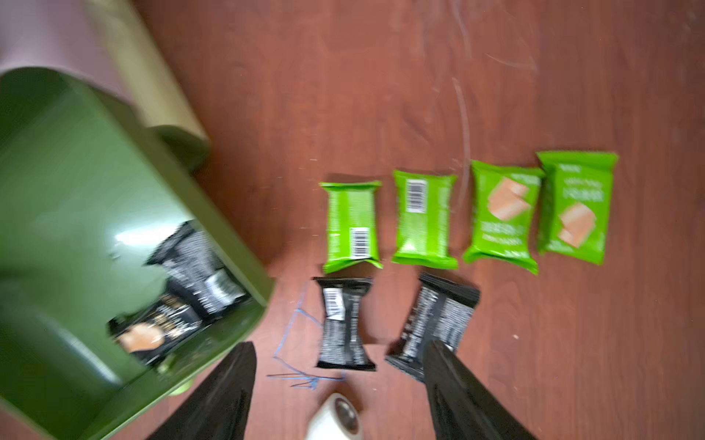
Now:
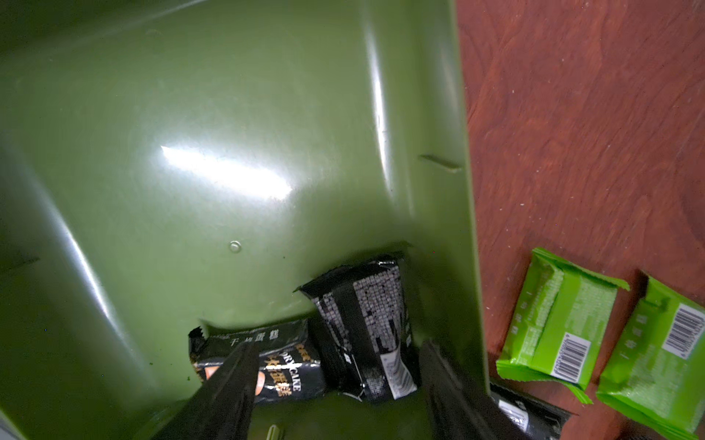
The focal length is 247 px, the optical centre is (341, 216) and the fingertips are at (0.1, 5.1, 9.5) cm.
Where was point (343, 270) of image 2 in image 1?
[173, 240]
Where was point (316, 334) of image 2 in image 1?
[172, 286]
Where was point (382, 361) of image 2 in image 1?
[208, 283]
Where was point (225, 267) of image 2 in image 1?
[112, 271]
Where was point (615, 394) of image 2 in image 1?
[397, 253]
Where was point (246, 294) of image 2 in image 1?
[133, 283]
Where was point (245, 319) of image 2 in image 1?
[142, 300]
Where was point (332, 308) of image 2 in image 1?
[174, 266]
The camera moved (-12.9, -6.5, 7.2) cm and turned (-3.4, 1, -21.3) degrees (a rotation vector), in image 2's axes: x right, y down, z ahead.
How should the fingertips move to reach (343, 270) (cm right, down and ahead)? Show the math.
Same point in image 1: (173, 240)
Lens distortion: small
Corrected for the turn = (173, 240) rotated by (3.4, -1, 21.3) degrees = (172, 161)
Shift in x = 172 - 343 = -171 px
Pixels from centre = 172 - 341 = -169 px
Depth = (focal length * move right - pixels from centre * move ahead) / shift = (247 * (-12.9) - (-169) * 7.2) / (-171) = (-3186.3 - (-1216.8)) / (-171) = -1969.5 / (-171) = 11.5 cm
Right of the camera = (x - centre x) * depth / focal length = (343 - 341) * 11.5 / 247 = 0.1 cm
Down from the camera = (y - centre y) * depth / focal length = (270 - 216) * 11.5 / 247 = 2.5 cm
From the fingertips = (right, down, depth) - fingertips = (0.1, 2.5, 11.5) - (0.1, 5.1, 9.5) = (0.0, -2.6, 2.0) cm
Between the fingers? no
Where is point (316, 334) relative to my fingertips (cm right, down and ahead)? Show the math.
Same point in image 1: (172, 286)
Lens distortion: small
Corrected for the turn = (172, 286) rotated by (3.4, -1, 21.3) degrees = (156, 205)
Shift in x = 156 - 316 = -160 px
Pixels from centre = 156 - 341 = -185 px
Depth = (focal length * move right - pixels from centre * move ahead) / shift = (247 * (-12.9) - (-185) * 7.2) / (-160) = (-3186.3 - (-1332)) / (-160) = -1854.3 / (-160) = 11.6 cm
Right of the camera ≈ -1.2 cm
Down from the camera ≈ 5.2 cm
From the fingertips = (right, down, depth) - fingertips = (-1.2, 5.2, 11.6) - (0.1, 5.1, 9.5) = (-1.3, 0.1, 2.1) cm
Between the fingers? no
